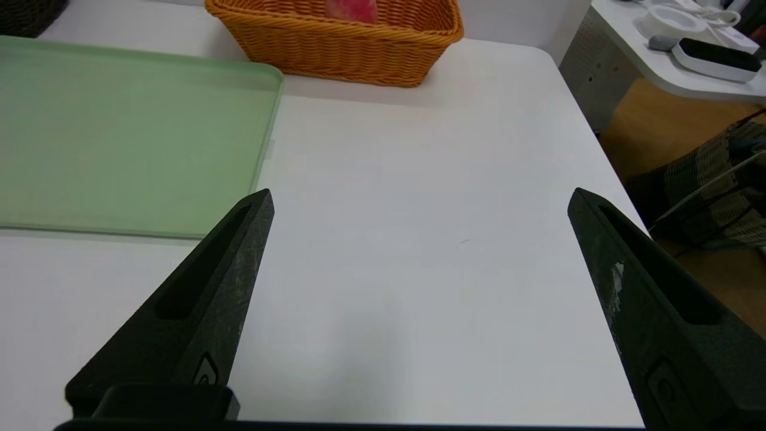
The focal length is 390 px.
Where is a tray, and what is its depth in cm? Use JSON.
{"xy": [119, 132], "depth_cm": 39.3}
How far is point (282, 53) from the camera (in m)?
0.471
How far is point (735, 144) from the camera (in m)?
1.158
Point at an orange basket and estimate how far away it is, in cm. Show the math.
Pixel: (342, 48)
Edges: (238, 43), (452, 43)
Size in the image = 452 − 238 = 214 px
True size ≈ 25.3 cm
Distance from the camera = focal length × true size / size in the image = 390 × 25.3 / 214 = 46.1 cm
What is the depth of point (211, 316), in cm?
7.6
